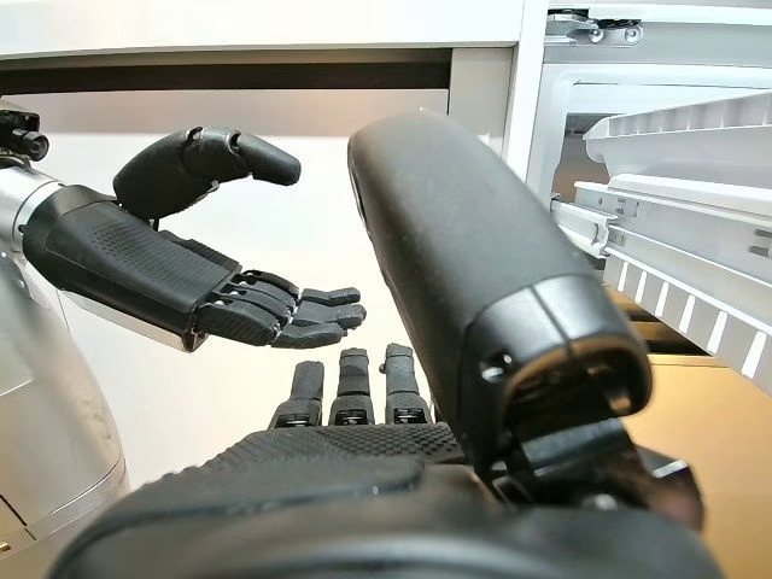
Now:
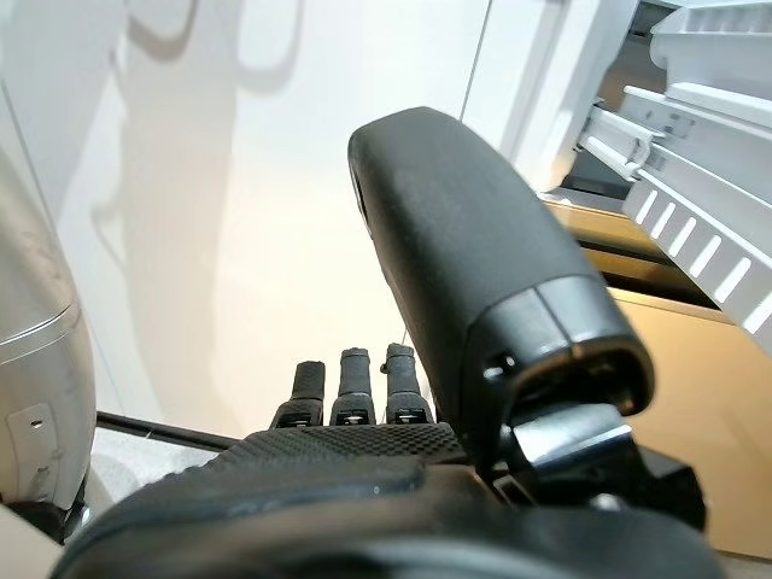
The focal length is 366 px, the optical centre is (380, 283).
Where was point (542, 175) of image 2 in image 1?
hidden
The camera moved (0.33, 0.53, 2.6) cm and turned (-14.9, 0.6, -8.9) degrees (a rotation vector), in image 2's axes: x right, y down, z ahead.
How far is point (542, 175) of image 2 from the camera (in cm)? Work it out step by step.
In image 1: hidden, so can't triangulate
Depth ≈ 35.3 cm
